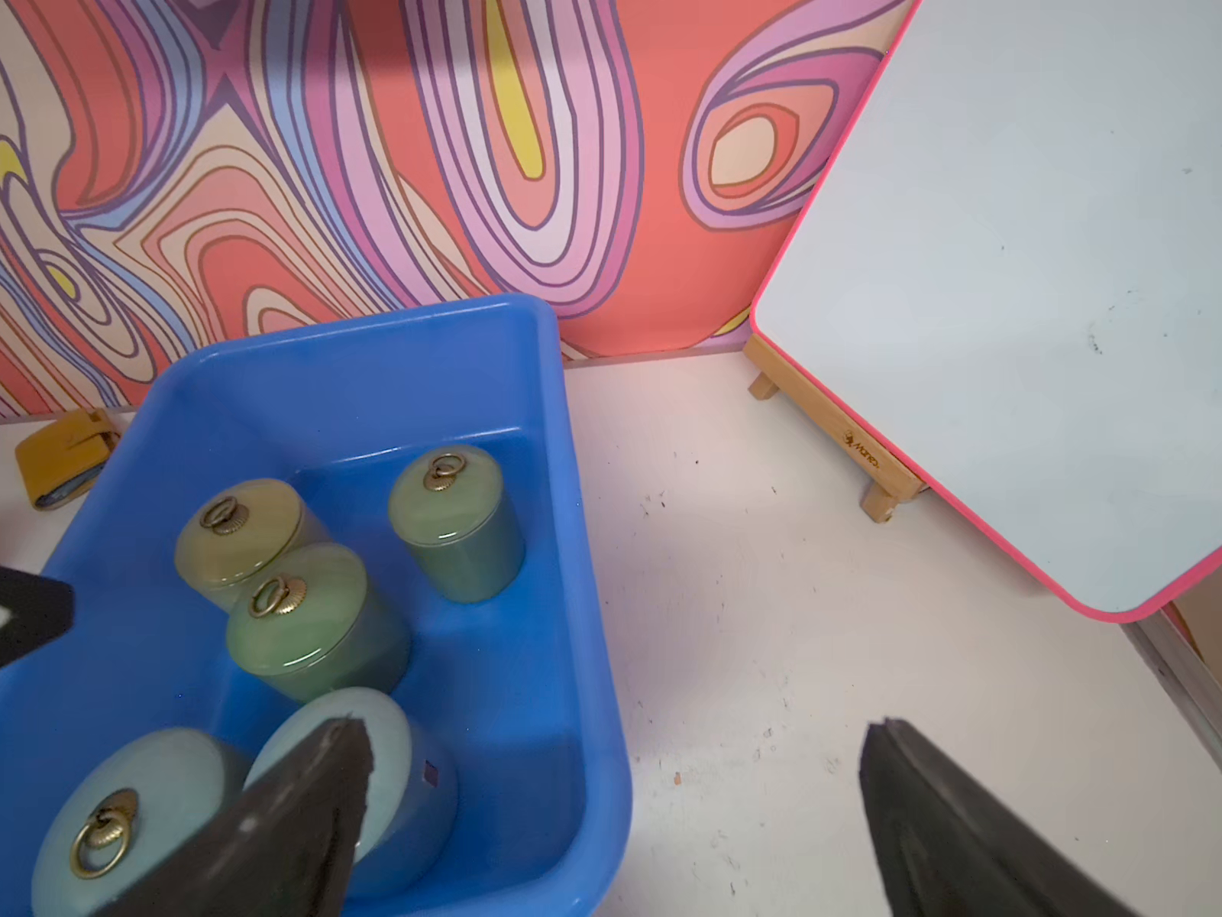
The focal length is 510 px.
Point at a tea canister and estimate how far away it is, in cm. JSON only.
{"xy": [453, 517], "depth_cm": 34.1}
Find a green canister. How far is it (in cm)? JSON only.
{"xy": [315, 635], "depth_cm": 29.5}
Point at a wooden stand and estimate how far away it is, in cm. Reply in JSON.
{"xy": [896, 485], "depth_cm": 38.9}
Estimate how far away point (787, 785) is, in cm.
30.8
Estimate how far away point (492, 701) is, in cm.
35.1
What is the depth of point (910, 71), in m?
0.39
